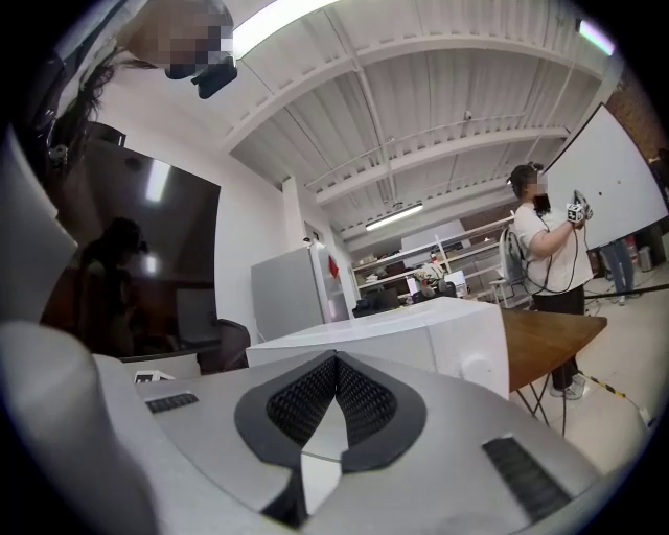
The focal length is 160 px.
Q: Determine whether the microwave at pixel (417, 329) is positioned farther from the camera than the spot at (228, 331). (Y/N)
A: N
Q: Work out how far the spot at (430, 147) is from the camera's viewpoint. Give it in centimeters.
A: around 180.2 centimeters
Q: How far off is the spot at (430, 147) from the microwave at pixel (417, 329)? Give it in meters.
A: around 2.793 meters
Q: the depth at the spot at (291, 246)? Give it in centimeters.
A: around 175.2 centimeters
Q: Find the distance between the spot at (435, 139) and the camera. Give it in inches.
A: around 66.1 inches
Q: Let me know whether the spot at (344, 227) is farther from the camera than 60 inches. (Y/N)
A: Y
